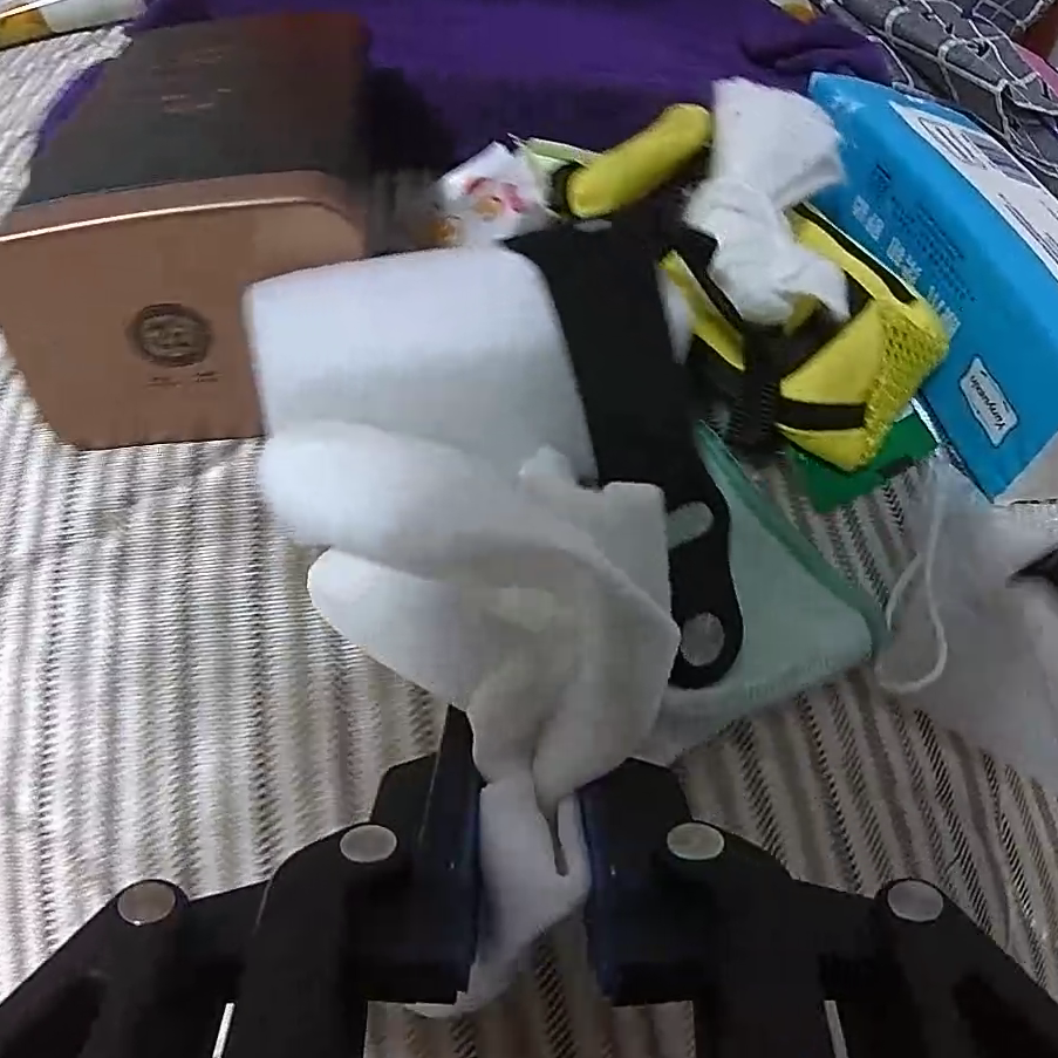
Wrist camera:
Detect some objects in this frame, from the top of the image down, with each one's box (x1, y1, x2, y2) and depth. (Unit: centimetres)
yellow mesh pouch: [664, 206, 948, 470], 14.9 cm
black strap: [505, 219, 743, 689], 11.9 cm
black strap: [725, 334, 783, 453], 15.4 cm
light green pouch: [640, 425, 886, 763], 14.2 cm

